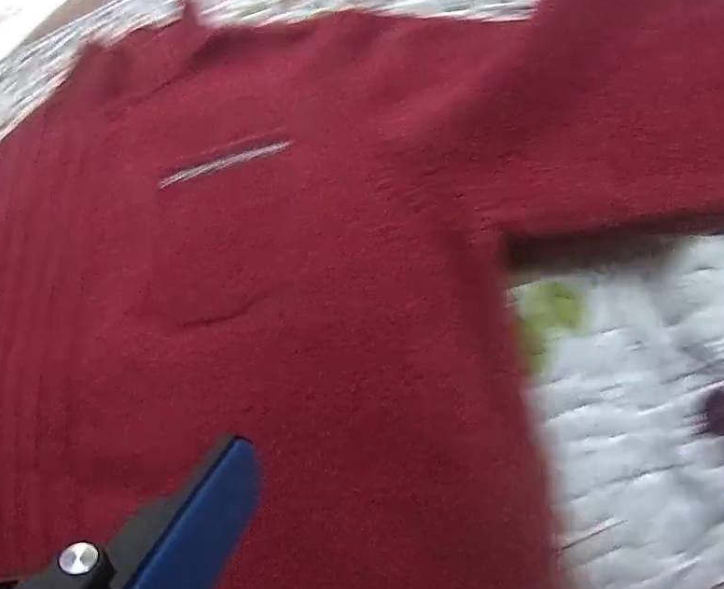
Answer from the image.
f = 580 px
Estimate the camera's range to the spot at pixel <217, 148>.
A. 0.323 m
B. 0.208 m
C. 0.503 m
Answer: A. 0.323 m
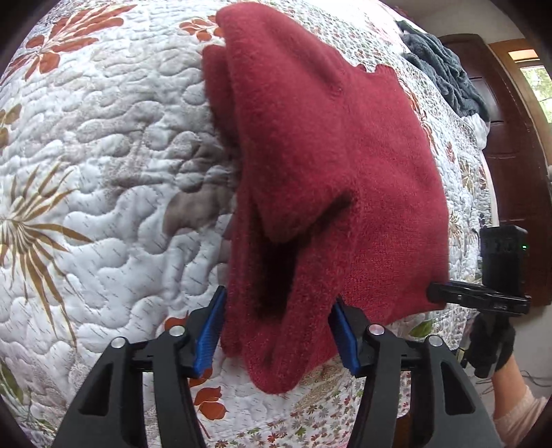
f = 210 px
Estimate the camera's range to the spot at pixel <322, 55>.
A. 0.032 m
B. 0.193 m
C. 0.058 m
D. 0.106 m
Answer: D. 0.106 m
